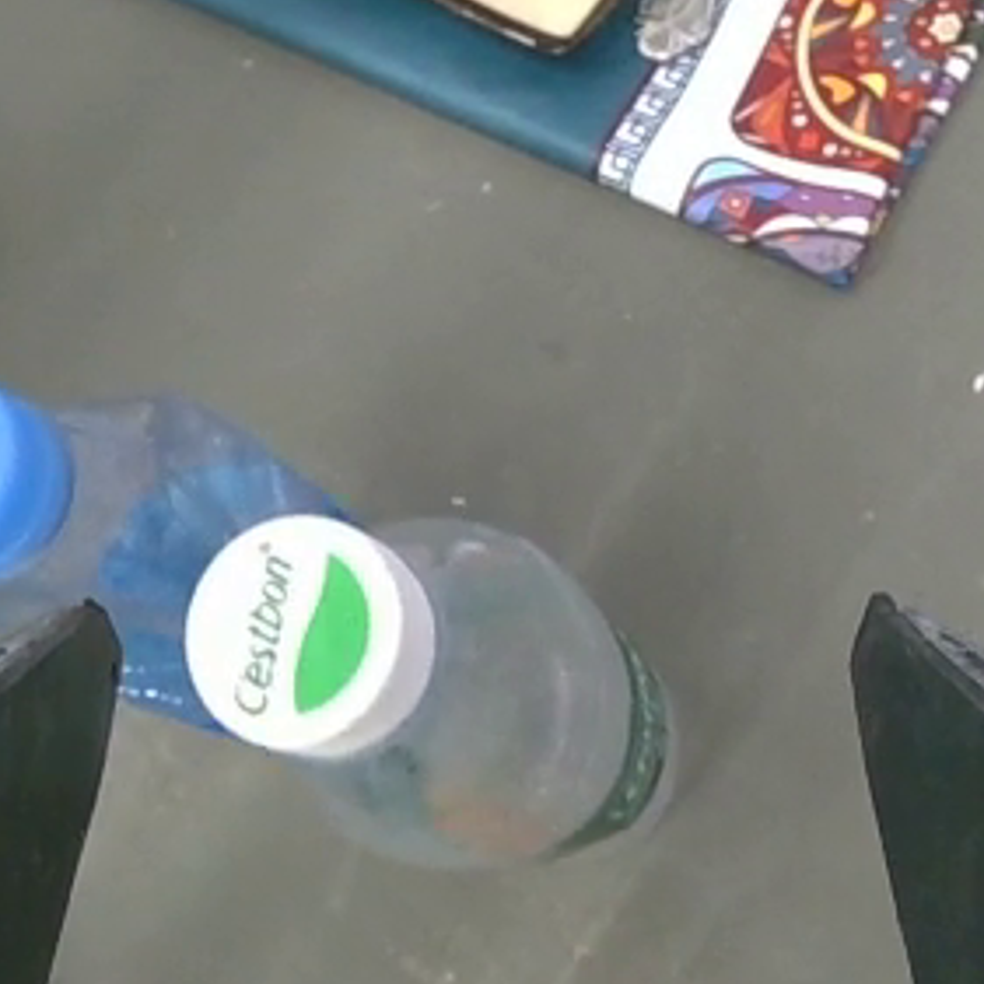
If the image were flipped so that left becomes right, which side of the bottle near (467, 716) would the white cap near (313, 621) be on, left or right? right
Would the claim 'the bottle near (467, 716) sits to the left of the white cap near (313, 621) from the camera's view' be accurate? no
